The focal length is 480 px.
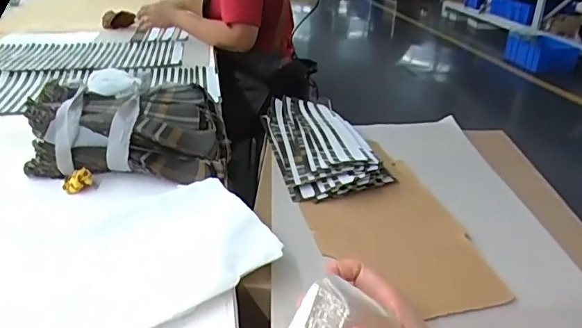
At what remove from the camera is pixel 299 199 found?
2.229ft

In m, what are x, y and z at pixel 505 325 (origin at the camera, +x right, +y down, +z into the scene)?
(0.220, 0.166, 0.492)

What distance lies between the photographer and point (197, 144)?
2.221 ft

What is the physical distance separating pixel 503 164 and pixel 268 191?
1.639 ft

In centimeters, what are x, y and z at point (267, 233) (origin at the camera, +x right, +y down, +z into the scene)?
(-2.7, 7.9, 55.1)

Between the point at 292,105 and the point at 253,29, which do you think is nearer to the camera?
the point at 292,105

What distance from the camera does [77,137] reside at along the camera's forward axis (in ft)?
2.159

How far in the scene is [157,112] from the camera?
0.703m

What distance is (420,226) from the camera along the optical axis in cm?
61.5

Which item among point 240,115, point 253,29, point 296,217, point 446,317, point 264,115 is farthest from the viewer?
point 240,115

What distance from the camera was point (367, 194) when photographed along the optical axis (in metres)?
0.681

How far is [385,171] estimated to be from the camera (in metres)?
0.726

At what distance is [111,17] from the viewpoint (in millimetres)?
1543

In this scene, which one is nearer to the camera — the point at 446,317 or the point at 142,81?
the point at 446,317

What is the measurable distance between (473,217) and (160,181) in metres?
0.717

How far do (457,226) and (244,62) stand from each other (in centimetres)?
86.9

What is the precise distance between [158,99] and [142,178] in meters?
0.132

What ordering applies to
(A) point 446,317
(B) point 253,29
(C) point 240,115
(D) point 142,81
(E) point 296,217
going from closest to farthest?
1. (A) point 446,317
2. (E) point 296,217
3. (D) point 142,81
4. (B) point 253,29
5. (C) point 240,115

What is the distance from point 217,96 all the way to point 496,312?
2.223 feet

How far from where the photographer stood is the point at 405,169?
0.737 m

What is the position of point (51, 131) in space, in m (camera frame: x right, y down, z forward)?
(-0.330, -0.044, 0.659)

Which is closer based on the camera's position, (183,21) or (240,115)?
(183,21)

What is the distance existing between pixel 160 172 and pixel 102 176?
0.085 metres
